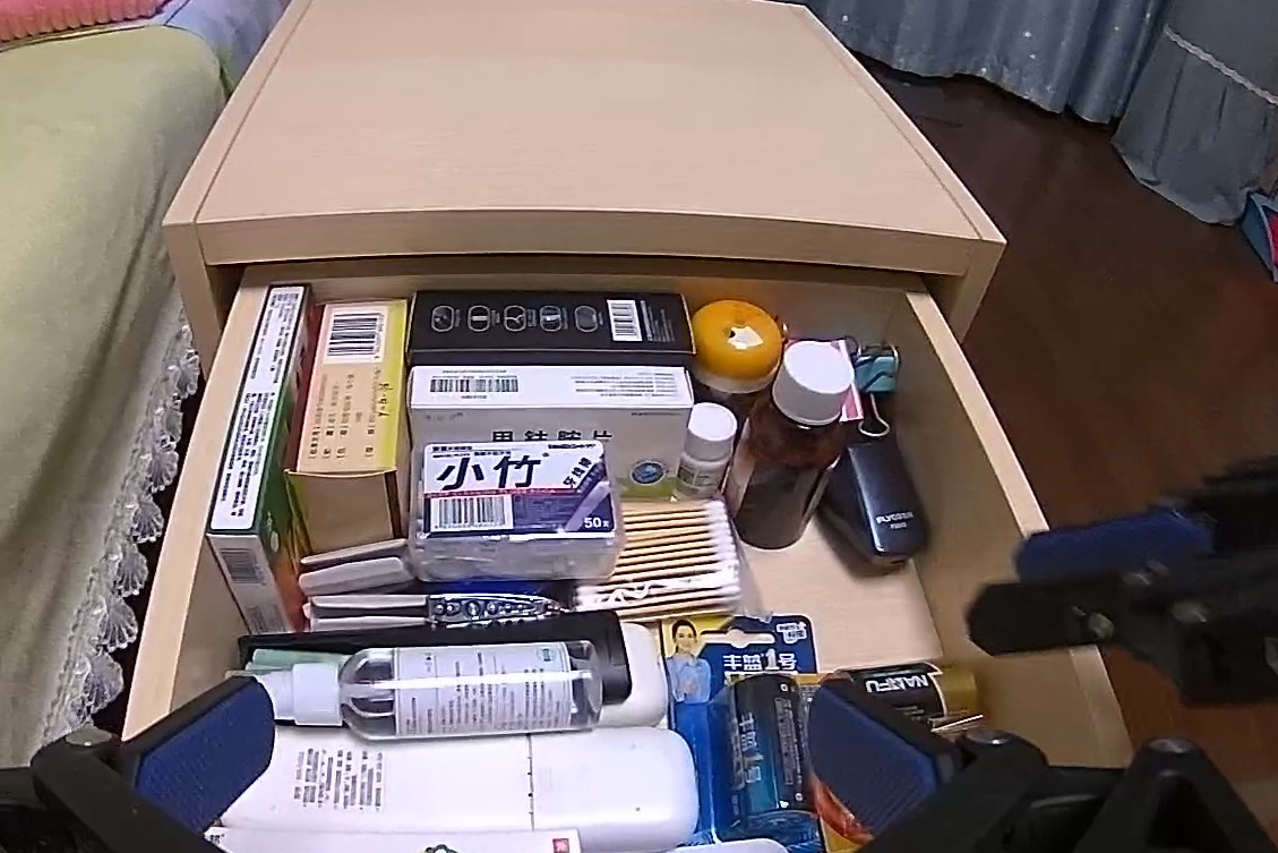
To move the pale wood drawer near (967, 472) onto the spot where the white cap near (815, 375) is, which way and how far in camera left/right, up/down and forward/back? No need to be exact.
Left: 8 cm, up: 4 cm, back: 1 cm

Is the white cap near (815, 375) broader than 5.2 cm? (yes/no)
No

